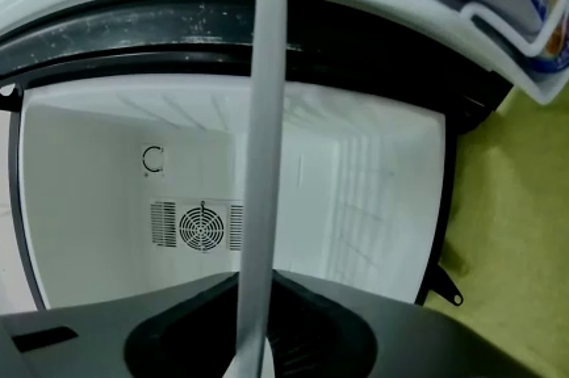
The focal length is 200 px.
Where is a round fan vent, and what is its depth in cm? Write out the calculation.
Location: (201, 226)
Edges: (185, 213), (217, 244)
Span in the image = sqrt((217 - 185)**2 + (244 - 213)**2) = 45 px
True span ~ 6.7 cm
Distance = focal length * true span / span in the image = 200 * 6.7 / 45 = 29.8 cm
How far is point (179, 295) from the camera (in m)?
0.072
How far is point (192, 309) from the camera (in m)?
0.063
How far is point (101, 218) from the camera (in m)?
0.226
